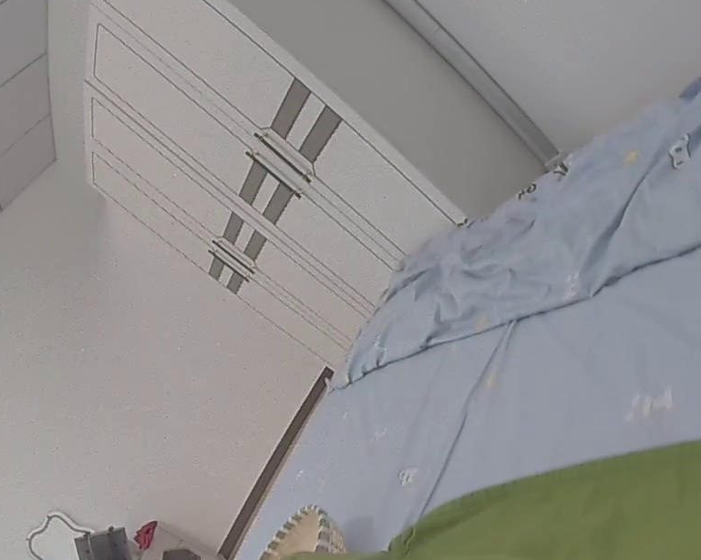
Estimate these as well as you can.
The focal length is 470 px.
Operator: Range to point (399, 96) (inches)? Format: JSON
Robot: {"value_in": 58.4}
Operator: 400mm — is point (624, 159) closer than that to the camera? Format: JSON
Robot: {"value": false}
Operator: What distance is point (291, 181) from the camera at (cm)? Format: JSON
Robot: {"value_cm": 174.9}
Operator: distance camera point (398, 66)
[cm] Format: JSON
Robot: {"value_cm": 152.9}
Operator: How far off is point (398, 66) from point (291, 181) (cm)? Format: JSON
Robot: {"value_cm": 52.7}
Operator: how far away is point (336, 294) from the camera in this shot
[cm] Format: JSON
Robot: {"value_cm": 213.0}
